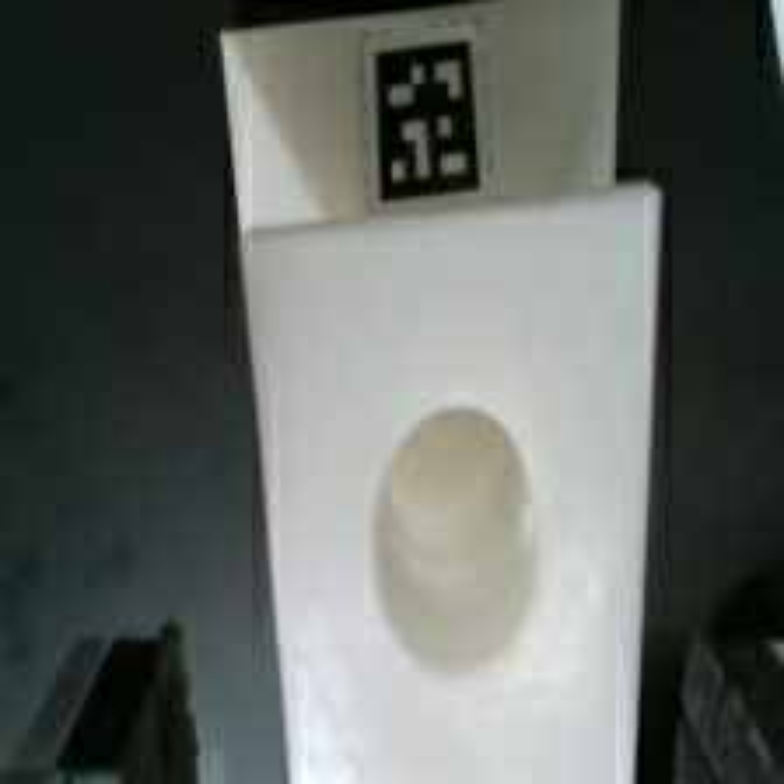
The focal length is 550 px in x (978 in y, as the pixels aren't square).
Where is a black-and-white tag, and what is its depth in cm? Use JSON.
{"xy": [428, 117], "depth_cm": 12.6}
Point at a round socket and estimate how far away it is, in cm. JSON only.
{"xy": [456, 526], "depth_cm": 10.5}
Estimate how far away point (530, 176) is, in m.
0.134
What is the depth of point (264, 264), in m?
0.076
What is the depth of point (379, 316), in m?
0.077
